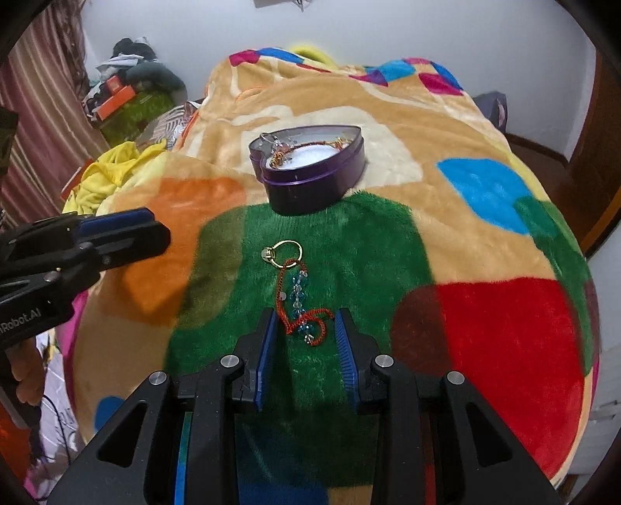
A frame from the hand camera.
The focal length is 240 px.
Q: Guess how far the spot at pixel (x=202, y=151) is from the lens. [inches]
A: 10.0 in
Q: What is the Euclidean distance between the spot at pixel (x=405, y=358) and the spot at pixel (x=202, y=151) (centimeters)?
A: 29.0 cm
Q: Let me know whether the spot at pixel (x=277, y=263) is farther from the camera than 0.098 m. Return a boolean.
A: true
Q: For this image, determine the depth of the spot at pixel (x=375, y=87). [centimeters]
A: 28.7 cm
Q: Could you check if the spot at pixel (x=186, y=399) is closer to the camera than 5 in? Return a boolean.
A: true
